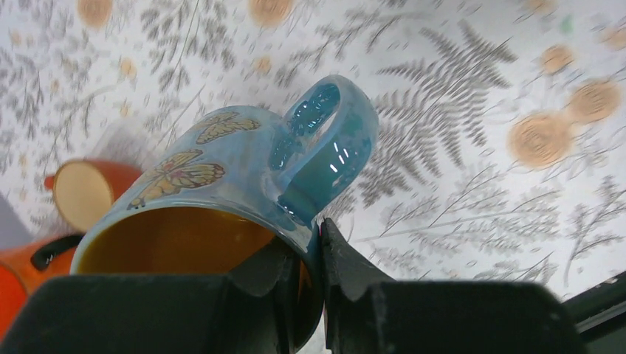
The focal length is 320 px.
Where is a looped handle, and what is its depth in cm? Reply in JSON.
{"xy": [325, 169], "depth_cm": 10.0}
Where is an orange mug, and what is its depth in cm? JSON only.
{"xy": [88, 184], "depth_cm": 26.4}
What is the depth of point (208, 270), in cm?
14.9
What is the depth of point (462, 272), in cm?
25.7
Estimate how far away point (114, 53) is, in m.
0.307
